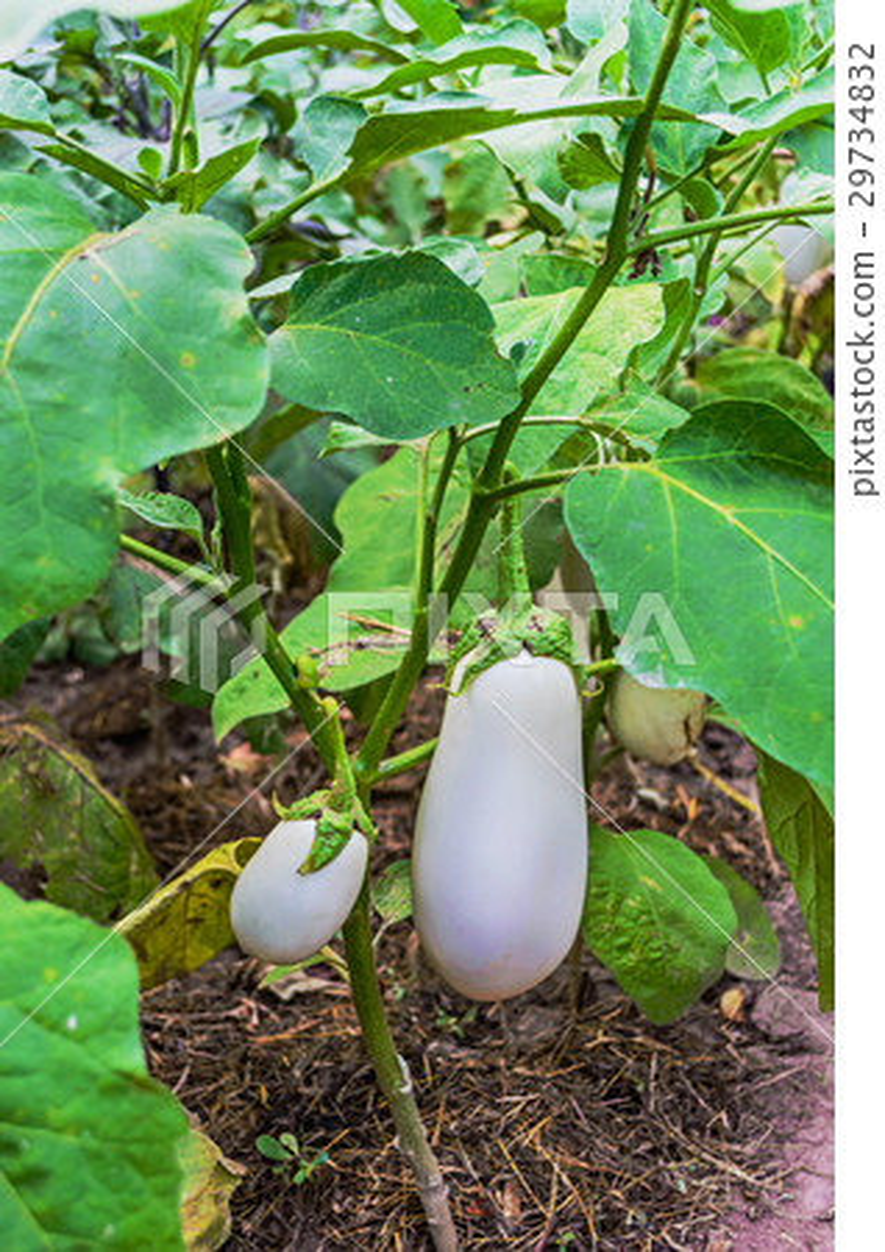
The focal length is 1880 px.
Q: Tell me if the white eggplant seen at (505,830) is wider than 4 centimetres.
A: yes
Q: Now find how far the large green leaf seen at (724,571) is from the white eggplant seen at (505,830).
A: 16.1 centimetres
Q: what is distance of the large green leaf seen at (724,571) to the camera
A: 69.9 centimetres
